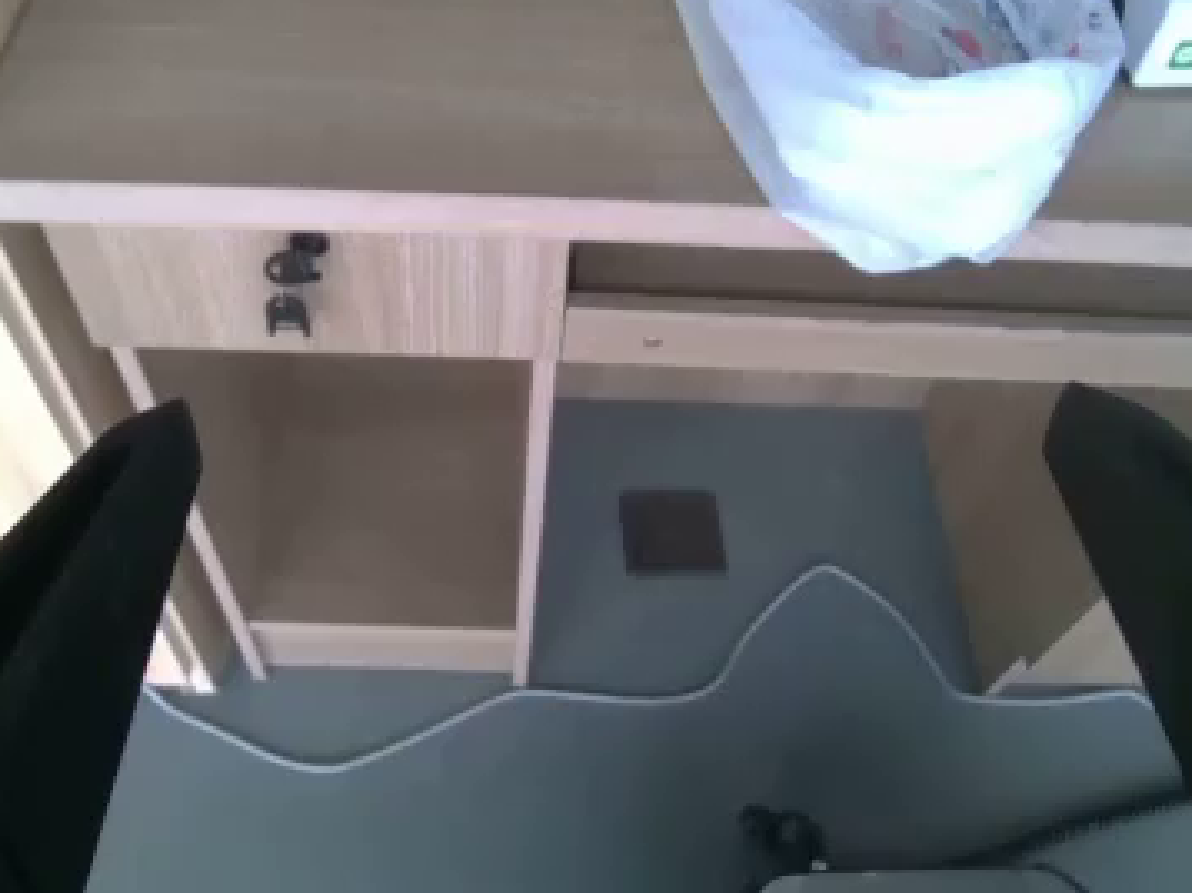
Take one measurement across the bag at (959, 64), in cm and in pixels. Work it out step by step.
True span ≈ 20.8 cm
Opposite edges: (697, 64), (1117, 64)
Span in the image = 1117 - 697 = 420 px
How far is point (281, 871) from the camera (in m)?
1.056
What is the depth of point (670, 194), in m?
0.577
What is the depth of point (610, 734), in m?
1.140
